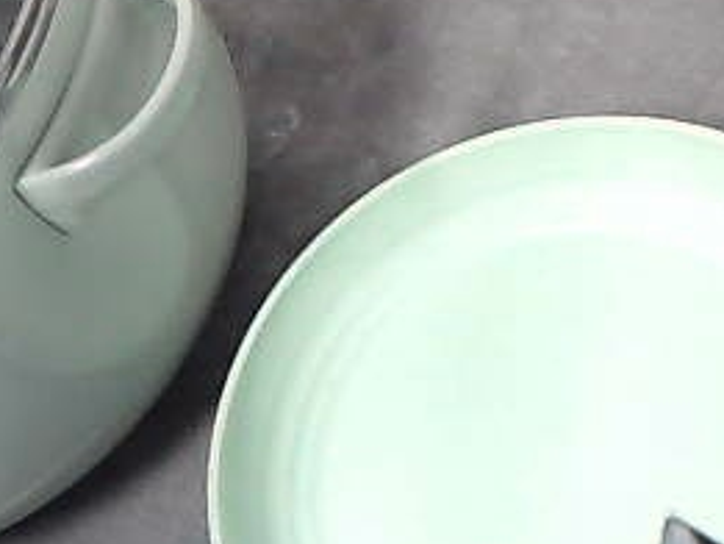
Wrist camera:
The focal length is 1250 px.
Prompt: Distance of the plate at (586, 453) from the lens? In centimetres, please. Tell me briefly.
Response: The depth of the plate at (586, 453) is 35.3cm.

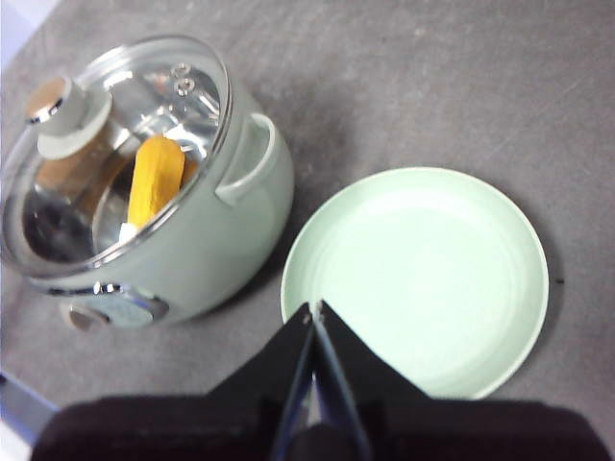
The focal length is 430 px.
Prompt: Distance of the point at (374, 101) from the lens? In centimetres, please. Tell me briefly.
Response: The depth of the point at (374, 101) is 46.5cm.

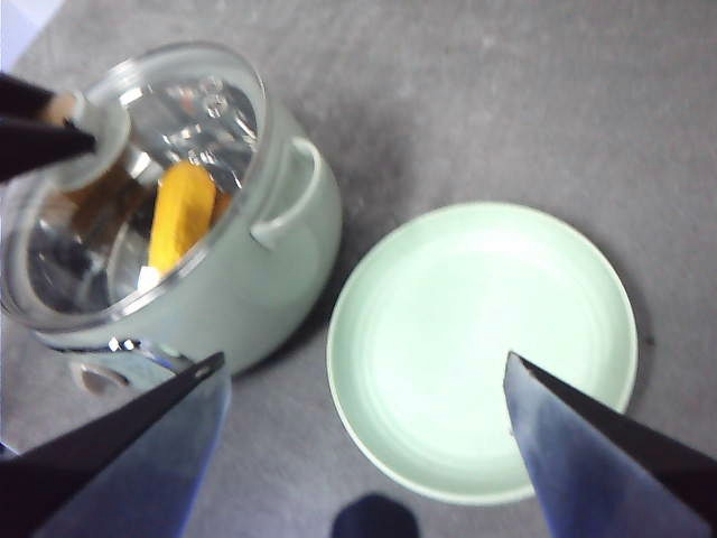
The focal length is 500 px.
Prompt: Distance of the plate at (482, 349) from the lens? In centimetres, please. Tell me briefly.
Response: The depth of the plate at (482, 349) is 34.9cm.

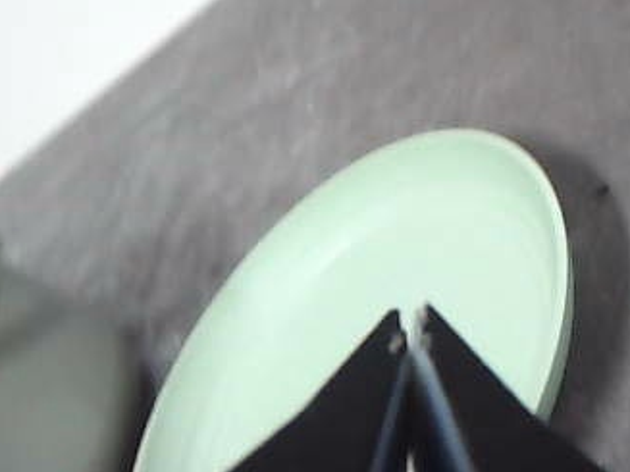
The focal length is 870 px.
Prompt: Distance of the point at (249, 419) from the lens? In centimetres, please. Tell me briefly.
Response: The depth of the point at (249, 419) is 36.5cm.

